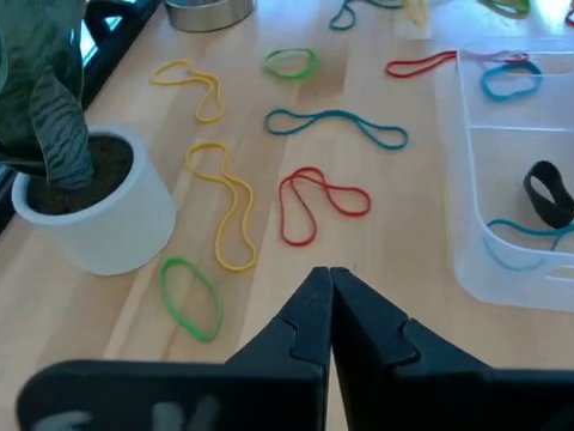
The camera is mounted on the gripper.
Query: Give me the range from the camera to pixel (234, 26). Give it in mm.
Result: Roughly 512 millimeters.
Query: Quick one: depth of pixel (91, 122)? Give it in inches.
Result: Roughly 16.8 inches.
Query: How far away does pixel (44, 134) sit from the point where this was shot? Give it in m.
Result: Roughly 0.210 meters.
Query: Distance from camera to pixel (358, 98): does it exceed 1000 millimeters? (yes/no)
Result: No.
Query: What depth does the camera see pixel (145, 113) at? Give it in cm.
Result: Roughly 42.3 centimeters.
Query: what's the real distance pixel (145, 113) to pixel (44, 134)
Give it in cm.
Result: Roughly 22.5 centimeters.
